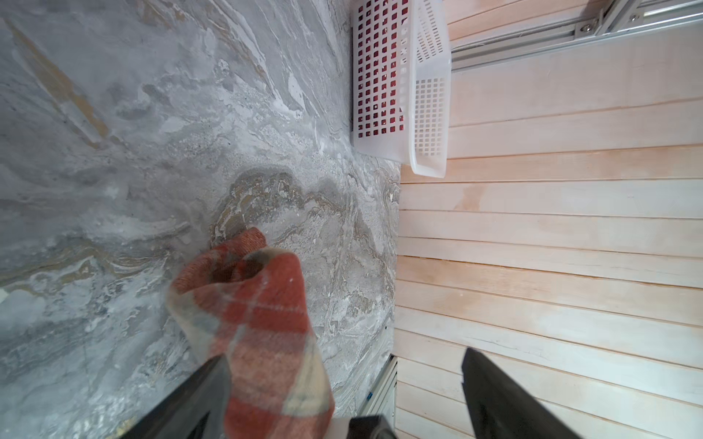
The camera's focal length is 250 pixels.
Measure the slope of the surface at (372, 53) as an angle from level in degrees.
71
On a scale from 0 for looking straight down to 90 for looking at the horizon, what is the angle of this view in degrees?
63
